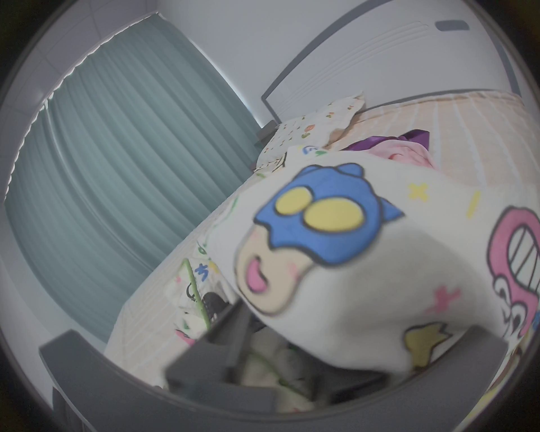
[request] Which is at less depth: the surface at [155, 216] or the surface at [161, 270]?
[reply] surface at [161, 270]
[request] How far does the camera sit from the surface at [265, 142] (mm)?
[reply] 1300
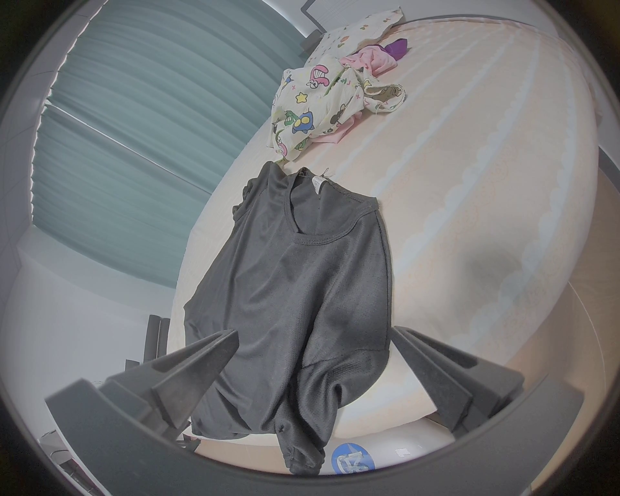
[request] Which is at less depth: the surface at [209, 152] or the surface at [328, 230]?
[reply] surface at [328, 230]
[request] How far does the camera sit from the surface at [274, 393] (mm)?
[reply] 134
